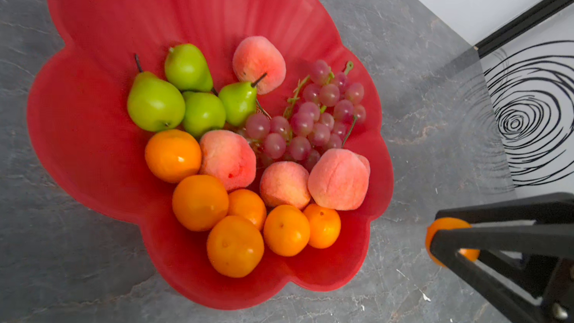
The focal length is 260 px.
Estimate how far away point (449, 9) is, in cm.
58.7
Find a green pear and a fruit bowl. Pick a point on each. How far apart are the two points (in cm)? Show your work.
Green pear: at (186, 67), depth ≈ 17.7 cm
Fruit bowl: at (125, 6), depth ≈ 15.7 cm
Difference across the image ≈ 3.8 cm
Depth difference = 17.7 - 15.7 = 2.0 cm
Total distance = √(difference across the image² + depth difference²) = √(3.8² + 2.0²) = 4.3 cm
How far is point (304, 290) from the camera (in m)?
0.220
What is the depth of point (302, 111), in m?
0.215
